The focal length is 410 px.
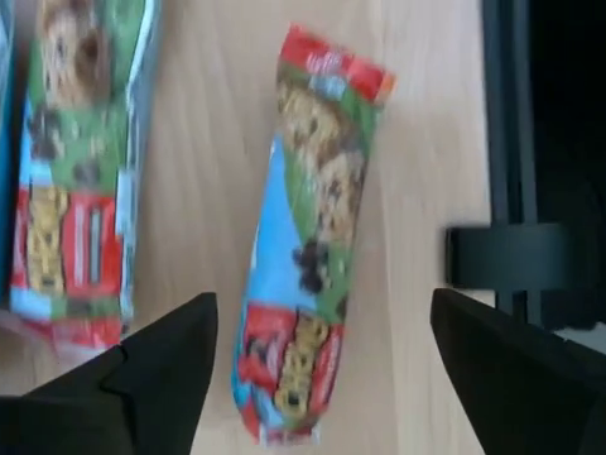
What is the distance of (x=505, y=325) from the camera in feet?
0.27

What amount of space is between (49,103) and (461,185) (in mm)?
141

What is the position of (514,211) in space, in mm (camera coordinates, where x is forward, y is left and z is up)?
(160, -81, 6)

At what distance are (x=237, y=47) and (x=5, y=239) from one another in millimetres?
96

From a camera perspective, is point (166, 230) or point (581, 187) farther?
point (581, 187)

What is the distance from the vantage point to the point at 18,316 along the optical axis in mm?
119

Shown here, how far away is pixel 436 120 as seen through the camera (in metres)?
0.15

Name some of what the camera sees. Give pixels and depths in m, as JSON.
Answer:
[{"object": "red-green bar", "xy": [307, 228], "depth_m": 0.122}]

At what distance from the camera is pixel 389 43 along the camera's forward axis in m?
0.15

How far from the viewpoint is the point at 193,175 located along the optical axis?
0.14 metres

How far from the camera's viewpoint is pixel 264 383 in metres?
0.12

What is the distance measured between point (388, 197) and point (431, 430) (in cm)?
9.2

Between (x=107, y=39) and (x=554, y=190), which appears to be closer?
(x=107, y=39)

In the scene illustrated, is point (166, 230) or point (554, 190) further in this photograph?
point (554, 190)

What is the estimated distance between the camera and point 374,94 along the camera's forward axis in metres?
0.13

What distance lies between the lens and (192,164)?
5.36 inches

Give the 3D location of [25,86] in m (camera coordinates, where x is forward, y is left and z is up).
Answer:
(0.123, 0.087, 0.044)

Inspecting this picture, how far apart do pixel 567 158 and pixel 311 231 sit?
11.6 centimetres
